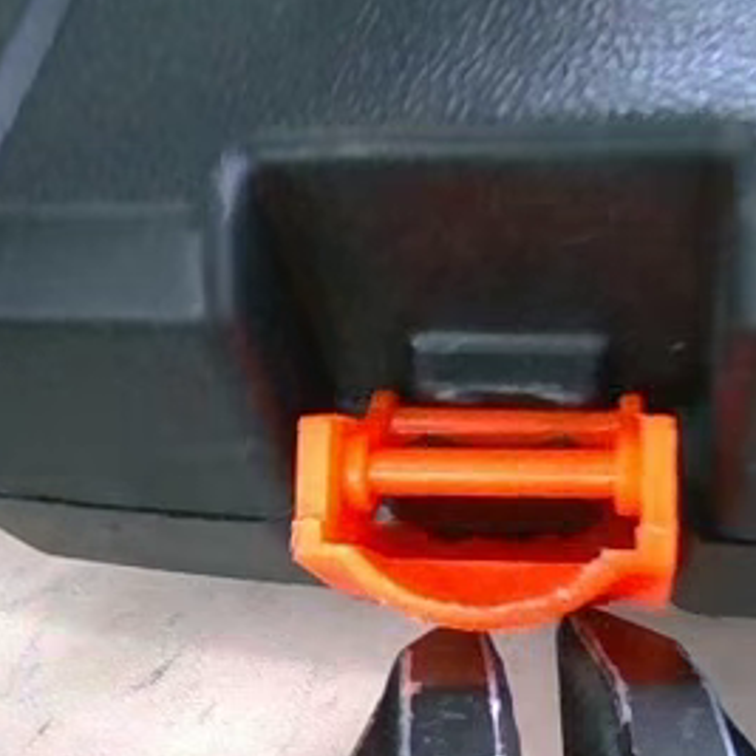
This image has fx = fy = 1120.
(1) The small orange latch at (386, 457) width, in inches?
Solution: 0.6in or so.
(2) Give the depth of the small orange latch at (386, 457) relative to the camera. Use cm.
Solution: 8.0cm or so.
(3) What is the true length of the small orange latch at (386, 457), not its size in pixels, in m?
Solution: I make the small orange latch at (386, 457) about 0.026m.
